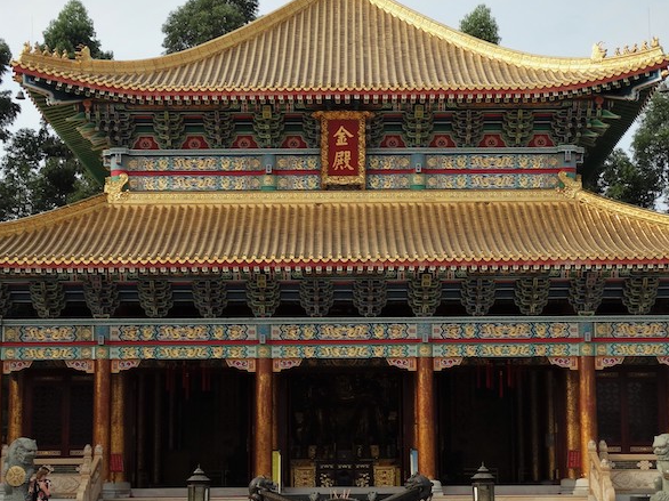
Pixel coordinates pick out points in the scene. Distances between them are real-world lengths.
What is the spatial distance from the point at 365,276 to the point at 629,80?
8.19 metres

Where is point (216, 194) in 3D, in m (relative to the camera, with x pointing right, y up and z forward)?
(-3.03, 1.43, 32.07)

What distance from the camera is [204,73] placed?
32.6 metres

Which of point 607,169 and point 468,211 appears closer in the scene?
point 468,211

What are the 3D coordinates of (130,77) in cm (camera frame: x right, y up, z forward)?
(-517, 441, 3182)

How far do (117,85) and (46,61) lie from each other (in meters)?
1.84

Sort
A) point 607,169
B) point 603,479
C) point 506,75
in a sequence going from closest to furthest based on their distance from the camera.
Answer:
point 603,479, point 506,75, point 607,169

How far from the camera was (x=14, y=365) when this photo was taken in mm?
29663

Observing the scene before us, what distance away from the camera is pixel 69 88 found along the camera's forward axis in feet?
101

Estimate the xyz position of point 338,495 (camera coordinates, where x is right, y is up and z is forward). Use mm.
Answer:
(82, -5044, 25701)

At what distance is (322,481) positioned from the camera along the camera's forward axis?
32.5 m

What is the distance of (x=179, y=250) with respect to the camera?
95.7 ft

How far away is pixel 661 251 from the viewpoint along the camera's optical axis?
2854cm

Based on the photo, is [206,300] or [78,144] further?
[78,144]

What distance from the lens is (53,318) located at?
98.1ft

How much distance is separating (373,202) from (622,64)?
7060 millimetres

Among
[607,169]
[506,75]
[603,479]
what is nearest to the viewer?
[603,479]

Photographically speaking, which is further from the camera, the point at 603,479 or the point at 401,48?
the point at 401,48

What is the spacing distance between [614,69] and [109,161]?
13.1 meters

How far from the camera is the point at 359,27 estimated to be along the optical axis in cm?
3608

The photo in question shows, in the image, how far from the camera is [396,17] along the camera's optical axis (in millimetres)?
36768

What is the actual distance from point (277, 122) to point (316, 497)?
11.5 metres

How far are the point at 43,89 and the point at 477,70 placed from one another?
11.2 m
